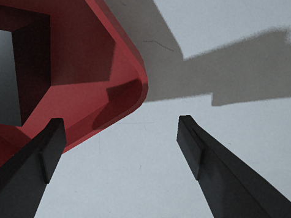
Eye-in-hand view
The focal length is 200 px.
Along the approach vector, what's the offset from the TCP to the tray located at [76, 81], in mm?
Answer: approximately 33 millimeters
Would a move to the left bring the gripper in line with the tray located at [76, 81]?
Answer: yes
